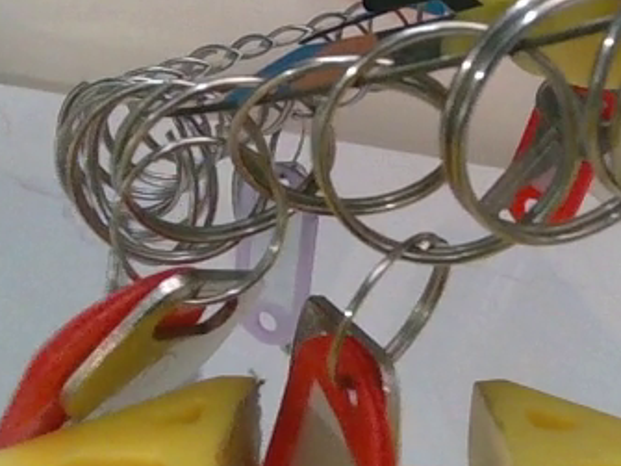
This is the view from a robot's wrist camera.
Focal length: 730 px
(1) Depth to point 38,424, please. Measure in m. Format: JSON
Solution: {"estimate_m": 0.080}
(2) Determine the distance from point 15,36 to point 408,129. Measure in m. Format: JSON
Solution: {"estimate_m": 0.402}
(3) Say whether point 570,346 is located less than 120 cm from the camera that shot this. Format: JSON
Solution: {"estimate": true}
